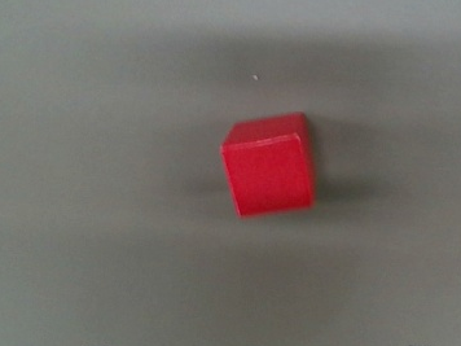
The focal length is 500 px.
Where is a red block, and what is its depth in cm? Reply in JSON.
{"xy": [266, 153], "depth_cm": 29.8}
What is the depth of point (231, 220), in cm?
37.2
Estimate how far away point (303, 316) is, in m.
0.401
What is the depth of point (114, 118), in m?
0.347
